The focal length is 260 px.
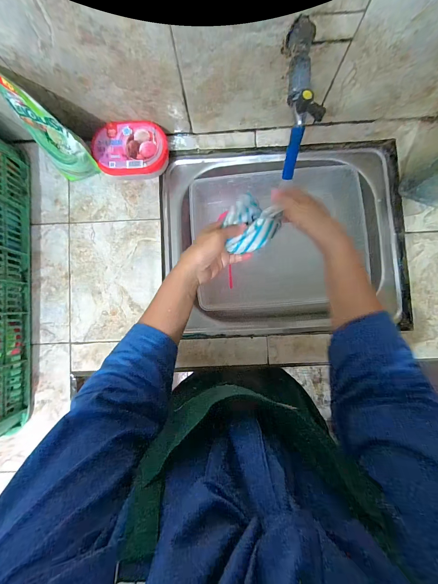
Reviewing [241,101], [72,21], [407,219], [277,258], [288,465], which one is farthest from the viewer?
[277,258]

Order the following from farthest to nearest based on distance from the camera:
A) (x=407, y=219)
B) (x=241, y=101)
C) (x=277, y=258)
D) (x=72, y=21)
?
(x=277, y=258) > (x=407, y=219) > (x=241, y=101) > (x=72, y=21)

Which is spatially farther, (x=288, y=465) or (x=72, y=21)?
(x=72, y=21)

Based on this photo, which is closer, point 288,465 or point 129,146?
point 288,465

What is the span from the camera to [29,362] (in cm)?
51.8

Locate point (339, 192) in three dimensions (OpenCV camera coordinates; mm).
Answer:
(281, -232, 601)

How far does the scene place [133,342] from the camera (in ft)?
1.134

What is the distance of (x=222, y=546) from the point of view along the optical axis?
0.148 m

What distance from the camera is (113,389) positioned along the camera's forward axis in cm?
31.1

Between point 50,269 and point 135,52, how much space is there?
16.15 inches

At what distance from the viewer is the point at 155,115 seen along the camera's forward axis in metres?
0.488

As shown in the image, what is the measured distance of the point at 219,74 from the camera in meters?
0.410

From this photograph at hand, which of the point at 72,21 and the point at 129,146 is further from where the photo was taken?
the point at 129,146

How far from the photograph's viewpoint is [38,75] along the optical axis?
40.1 cm

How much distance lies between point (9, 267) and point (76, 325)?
159 millimetres

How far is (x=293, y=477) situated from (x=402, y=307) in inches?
17.57

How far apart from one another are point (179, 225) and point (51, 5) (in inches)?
13.45

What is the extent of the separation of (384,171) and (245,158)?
296 mm

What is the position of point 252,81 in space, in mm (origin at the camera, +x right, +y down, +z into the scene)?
(54, -345, 422)

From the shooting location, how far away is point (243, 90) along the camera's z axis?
0.442 meters

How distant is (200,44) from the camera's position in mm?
359

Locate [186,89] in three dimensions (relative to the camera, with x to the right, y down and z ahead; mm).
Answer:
(-54, -340, 435)

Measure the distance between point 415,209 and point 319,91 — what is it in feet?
0.970
